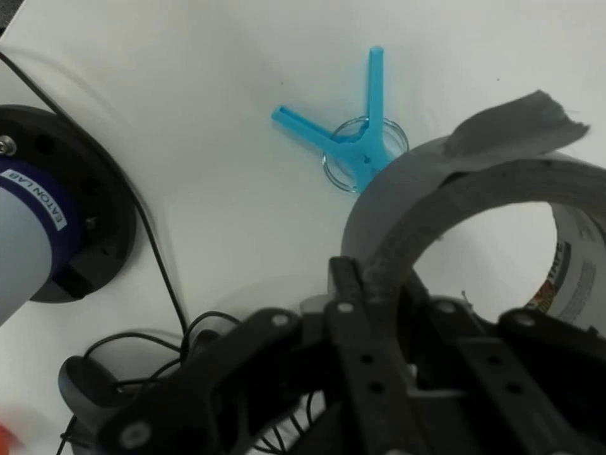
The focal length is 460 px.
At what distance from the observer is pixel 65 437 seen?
0.427 m

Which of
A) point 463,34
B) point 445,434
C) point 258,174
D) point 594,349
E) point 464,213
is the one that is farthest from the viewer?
point 258,174

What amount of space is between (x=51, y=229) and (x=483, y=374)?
0.924 ft

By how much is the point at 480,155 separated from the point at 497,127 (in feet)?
0.039

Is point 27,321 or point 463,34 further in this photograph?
point 27,321

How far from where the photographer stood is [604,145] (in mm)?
321

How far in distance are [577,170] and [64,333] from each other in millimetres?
414

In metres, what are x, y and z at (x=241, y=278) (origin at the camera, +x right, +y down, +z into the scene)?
(-0.050, 0.041, 0.374)

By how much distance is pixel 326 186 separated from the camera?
33.7cm

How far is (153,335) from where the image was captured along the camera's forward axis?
1.318 feet

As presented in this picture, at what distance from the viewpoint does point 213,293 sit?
38.1 cm

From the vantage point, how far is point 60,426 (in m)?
0.455

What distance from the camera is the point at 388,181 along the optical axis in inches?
6.07

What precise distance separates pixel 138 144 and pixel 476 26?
0.773 feet

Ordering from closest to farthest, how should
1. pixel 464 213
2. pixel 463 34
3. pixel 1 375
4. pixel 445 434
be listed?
pixel 445 434
pixel 464 213
pixel 463 34
pixel 1 375

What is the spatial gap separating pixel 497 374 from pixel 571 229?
10.5cm

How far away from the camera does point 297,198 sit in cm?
34.2

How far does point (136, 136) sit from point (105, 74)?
0.147ft

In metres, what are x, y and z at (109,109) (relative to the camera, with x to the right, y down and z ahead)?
(-0.135, -0.082, 0.318)

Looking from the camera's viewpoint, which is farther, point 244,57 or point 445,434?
point 244,57

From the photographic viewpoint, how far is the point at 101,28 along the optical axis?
0.296 metres

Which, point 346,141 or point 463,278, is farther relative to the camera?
point 463,278

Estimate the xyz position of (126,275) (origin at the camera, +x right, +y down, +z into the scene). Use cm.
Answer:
(-14.6, 4.0, 37.6)
